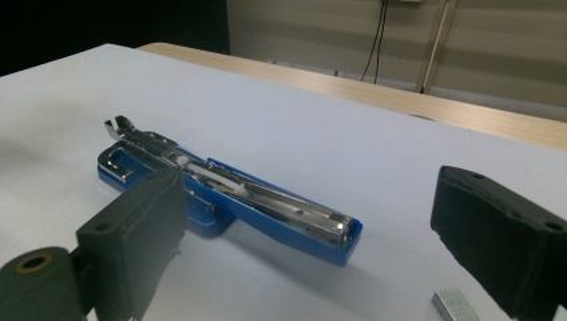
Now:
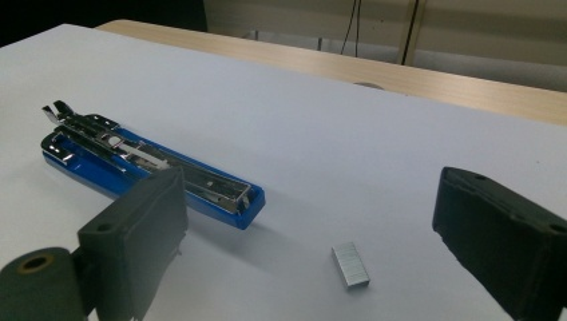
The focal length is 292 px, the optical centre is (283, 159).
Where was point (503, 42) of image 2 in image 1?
[522, 84]
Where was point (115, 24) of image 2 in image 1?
[155, 46]
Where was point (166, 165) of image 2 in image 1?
[244, 189]
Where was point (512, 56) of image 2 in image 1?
[531, 98]
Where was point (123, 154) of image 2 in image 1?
[194, 175]
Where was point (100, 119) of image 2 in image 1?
[157, 137]
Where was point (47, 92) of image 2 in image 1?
[95, 107]
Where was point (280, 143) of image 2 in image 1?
[347, 173]
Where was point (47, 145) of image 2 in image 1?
[104, 160]
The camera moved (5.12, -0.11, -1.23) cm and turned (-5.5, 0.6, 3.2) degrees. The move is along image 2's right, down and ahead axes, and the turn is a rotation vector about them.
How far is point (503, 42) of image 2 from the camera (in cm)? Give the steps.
In image 1: (522, 84)
Lens distortion: small
With the camera's turn undone = (522, 84) rotated by (5.5, -0.6, -3.2) degrees = (519, 40)
Shift in x = 519 - 503 = 16 px
Pixels from centre = 519 - 283 = 236 px
Depth = (focal length * move right - pixels from centre * move ahead) / shift = (292 * 5.12 - 236 * (-1.23)) / 16 = (1495.04 - (-290.28)) / 16 = 1785.32 / 16 = 111.6 cm
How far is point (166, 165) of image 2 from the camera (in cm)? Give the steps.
In image 1: (244, 189)
Lens distortion: small
With the camera's turn undone = (244, 189) rotated by (5.5, -0.6, -3.2) degrees = (242, 163)
Shift in x = 242 - 166 = 76 px
Pixels from centre = 242 - 283 = -41 px
Depth = (focal length * move right - pixels from centre * move ahead) / shift = (292 * 5.12 - (-41) * (-1.23)) / 76 = (1495.04 - 50.43) / 76 = 1444.61 / 76 = 19.0 cm
